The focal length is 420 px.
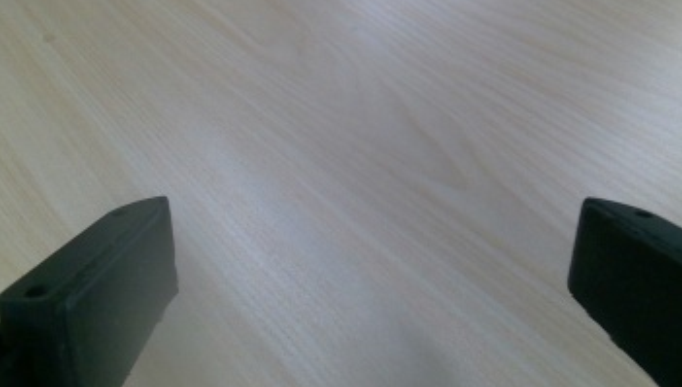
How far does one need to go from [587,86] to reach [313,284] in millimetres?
181

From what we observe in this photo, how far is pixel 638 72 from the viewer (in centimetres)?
23.3

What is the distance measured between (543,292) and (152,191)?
159 mm

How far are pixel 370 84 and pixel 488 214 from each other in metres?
0.087

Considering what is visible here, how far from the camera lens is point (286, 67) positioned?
0.215 m

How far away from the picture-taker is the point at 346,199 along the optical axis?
6.97 inches

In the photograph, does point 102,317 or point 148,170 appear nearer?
point 102,317

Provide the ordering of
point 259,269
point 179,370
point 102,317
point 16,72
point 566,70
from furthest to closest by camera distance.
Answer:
point 566,70, point 16,72, point 259,269, point 179,370, point 102,317

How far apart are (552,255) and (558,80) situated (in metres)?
0.106

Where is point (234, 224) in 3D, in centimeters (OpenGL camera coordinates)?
(-4.2, -1.2, -16.7)

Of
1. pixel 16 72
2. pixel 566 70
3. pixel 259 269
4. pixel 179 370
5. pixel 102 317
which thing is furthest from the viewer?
pixel 566 70

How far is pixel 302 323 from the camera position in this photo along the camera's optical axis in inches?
5.89

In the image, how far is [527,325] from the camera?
0.510 ft

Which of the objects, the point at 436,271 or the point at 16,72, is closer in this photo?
the point at 436,271

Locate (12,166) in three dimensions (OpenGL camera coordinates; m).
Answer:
(-0.137, 0.011, -0.172)

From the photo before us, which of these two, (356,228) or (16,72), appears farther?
(16,72)

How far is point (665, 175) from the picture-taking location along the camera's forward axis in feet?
0.645

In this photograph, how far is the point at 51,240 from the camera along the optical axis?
15.7 cm

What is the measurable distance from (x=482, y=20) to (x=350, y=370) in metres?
0.209

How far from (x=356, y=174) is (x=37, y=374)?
0.454ft

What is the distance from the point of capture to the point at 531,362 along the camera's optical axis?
0.489 ft

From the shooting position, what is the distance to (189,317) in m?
0.147

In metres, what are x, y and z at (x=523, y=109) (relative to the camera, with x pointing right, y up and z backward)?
(0.092, 0.042, -0.212)
